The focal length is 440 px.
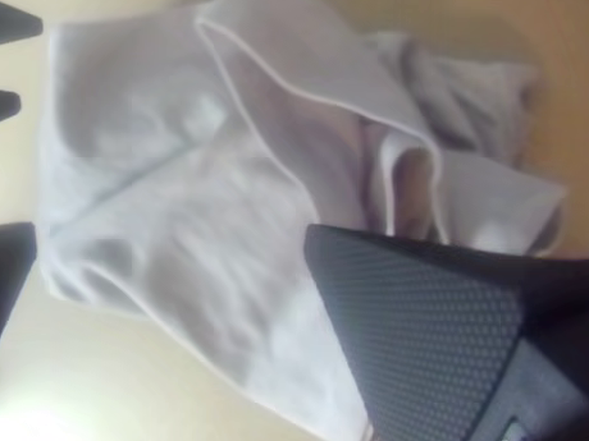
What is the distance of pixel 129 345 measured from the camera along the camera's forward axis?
29.8 centimetres

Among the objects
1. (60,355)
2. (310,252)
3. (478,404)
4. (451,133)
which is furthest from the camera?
(60,355)

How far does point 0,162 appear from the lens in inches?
14.94

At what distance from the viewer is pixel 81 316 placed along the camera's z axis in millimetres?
319

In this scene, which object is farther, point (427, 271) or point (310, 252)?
point (310, 252)

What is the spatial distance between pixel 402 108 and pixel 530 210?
6.1 centimetres

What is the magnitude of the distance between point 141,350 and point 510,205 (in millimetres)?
255

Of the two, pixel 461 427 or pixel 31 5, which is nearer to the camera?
pixel 461 427

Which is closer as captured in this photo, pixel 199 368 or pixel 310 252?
pixel 310 252

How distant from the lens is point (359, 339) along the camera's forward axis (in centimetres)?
9.0

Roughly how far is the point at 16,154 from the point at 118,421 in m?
0.28

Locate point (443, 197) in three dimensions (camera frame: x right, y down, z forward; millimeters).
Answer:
(53, -6, 150)

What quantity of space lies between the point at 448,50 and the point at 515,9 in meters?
0.05

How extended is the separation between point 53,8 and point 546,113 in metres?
0.44

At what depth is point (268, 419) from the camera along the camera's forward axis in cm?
25.4

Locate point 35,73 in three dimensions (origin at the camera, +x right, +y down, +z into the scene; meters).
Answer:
(-0.252, -0.140, 0.359)

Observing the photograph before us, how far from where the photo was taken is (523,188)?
14.1 cm

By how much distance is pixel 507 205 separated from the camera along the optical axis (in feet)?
0.46

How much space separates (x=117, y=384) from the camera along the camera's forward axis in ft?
0.99

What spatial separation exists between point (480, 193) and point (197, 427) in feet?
0.76

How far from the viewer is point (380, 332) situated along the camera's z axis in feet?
0.27

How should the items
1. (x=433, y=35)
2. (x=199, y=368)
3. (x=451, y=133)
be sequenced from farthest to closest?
(x=199, y=368) > (x=433, y=35) > (x=451, y=133)

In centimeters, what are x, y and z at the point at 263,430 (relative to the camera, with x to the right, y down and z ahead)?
(-1.1, 13.2, 25.4)
